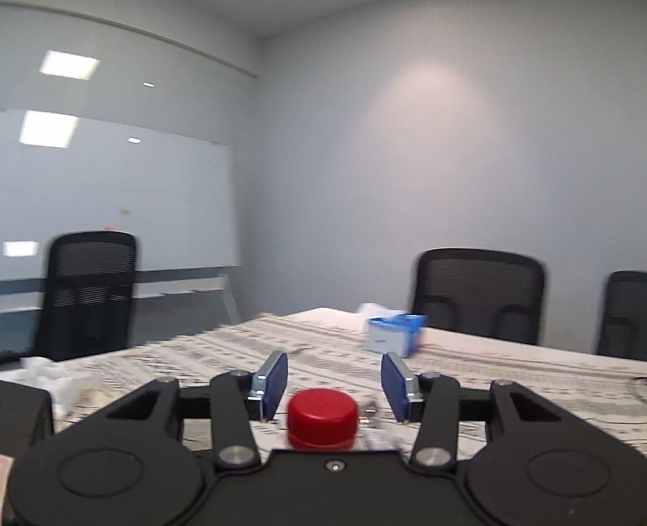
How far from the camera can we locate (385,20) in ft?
6.112

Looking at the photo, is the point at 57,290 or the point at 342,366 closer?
the point at 342,366

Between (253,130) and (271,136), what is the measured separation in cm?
23.3

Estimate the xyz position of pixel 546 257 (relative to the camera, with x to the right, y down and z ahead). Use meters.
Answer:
(1.077, -0.040, 1.384)

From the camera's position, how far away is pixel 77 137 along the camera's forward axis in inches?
55.79

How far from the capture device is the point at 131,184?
171.9cm

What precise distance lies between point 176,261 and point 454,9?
2.395 meters

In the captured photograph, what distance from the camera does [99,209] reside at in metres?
1.548

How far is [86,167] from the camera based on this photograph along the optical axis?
1.478 m

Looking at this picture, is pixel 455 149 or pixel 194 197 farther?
pixel 194 197

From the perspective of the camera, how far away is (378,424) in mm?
415

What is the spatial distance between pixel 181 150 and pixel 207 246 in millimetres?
672

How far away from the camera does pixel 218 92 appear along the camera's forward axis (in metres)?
2.270

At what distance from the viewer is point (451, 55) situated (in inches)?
64.15

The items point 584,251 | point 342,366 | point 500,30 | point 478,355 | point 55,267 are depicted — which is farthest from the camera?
point 500,30

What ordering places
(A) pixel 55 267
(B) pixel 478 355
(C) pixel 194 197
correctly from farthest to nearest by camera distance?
1. (C) pixel 194 197
2. (A) pixel 55 267
3. (B) pixel 478 355

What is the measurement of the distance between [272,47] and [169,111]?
111.5cm

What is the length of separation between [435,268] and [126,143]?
71.60 inches

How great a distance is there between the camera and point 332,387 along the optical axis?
1.803 ft

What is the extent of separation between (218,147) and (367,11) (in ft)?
4.865

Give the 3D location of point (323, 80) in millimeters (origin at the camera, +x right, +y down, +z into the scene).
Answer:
(-12, -1292, 2142)

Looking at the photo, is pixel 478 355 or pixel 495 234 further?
pixel 495 234

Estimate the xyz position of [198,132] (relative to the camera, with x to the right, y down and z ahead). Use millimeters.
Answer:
(-886, -925, 2151)
